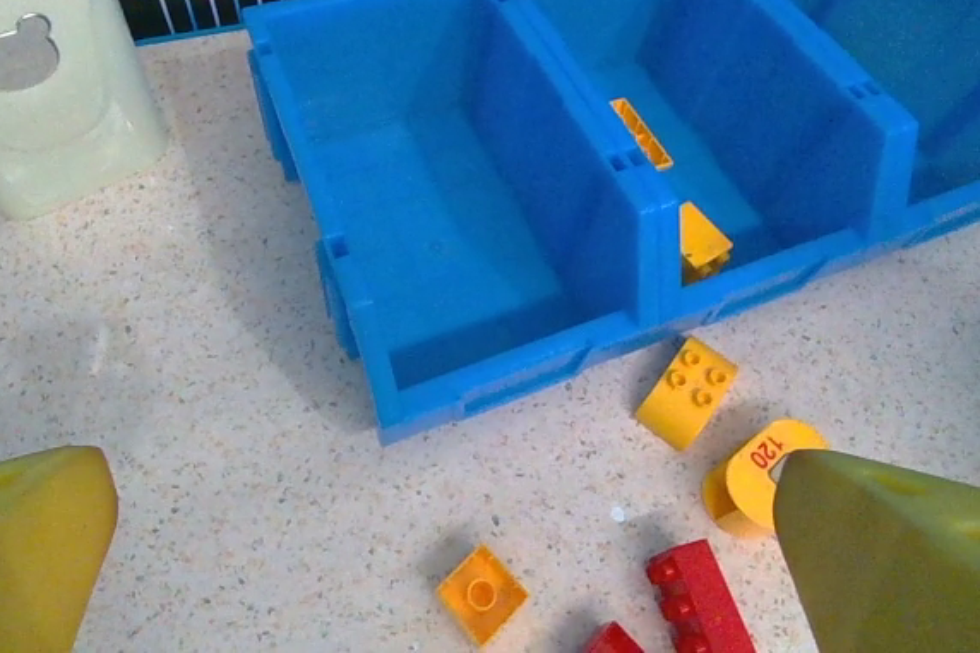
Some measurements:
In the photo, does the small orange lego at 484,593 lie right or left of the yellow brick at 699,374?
Left
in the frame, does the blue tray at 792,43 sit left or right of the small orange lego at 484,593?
Right
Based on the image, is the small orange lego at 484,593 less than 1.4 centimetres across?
No
